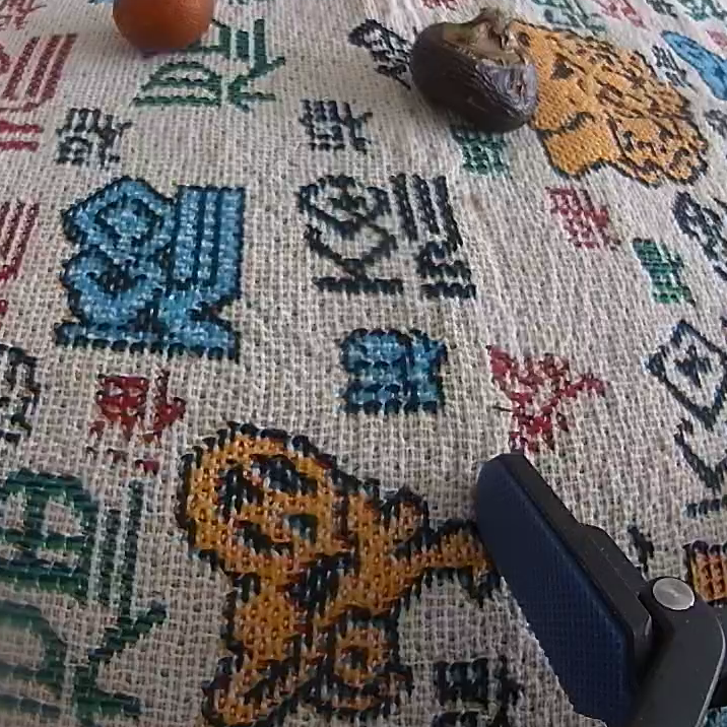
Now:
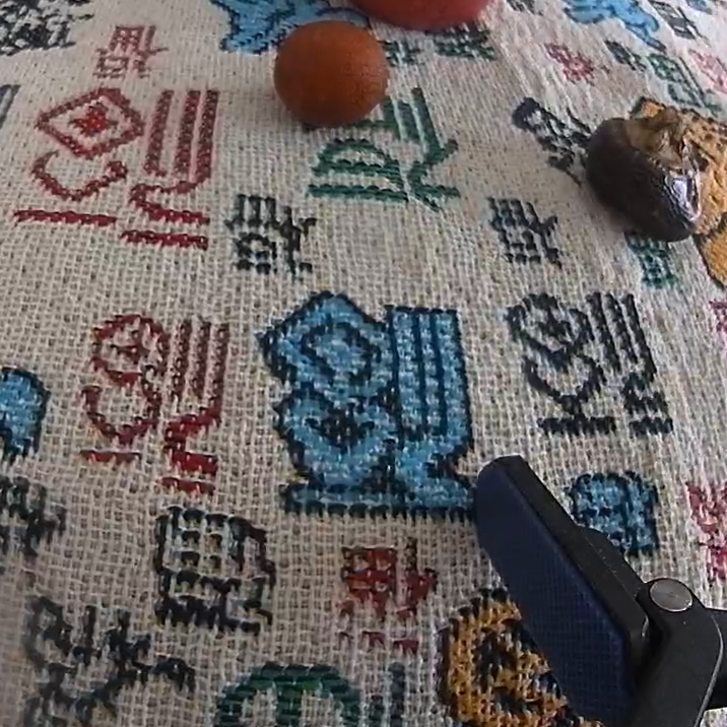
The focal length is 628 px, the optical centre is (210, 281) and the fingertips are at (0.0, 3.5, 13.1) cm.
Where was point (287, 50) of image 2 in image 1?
out of view
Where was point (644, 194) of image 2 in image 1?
[458, 84]
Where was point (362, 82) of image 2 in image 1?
[181, 8]
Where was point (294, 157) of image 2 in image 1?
[128, 78]
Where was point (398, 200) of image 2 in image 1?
[211, 105]
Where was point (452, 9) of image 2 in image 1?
out of view
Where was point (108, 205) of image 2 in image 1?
out of view
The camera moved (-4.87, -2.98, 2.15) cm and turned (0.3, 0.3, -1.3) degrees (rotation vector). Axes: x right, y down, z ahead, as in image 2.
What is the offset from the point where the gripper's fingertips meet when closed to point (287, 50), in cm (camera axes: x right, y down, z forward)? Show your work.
Match in image 1: out of view, so can't triangulate
Estimated depth ≈ 16.4 cm
Right of the camera ≈ 2.1 cm
Down from the camera ≈ -6.4 cm
From the fingertips = (right, down, depth) - fingertips = (2.1, -6.4, 16.4) - (0.0, 3.5, 13.1) = (2.1, -9.9, 3.3) cm
If I closed now, would that point be between the fingertips? no
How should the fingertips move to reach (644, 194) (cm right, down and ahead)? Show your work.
Match in image 1: (458, 84)
Lens distortion: too large to triangulate
Estimated depth ≈ 14.2 cm
Right of the camera ≈ 12.0 cm
Down from the camera ≈ -2.4 cm
From the fingertips = (right, down, depth) - fingertips = (12.0, -2.4, 14.2) - (0.0, 3.5, 13.1) = (12.0, -5.9, 1.1) cm
If I closed now, would that point be between the fingertips? no
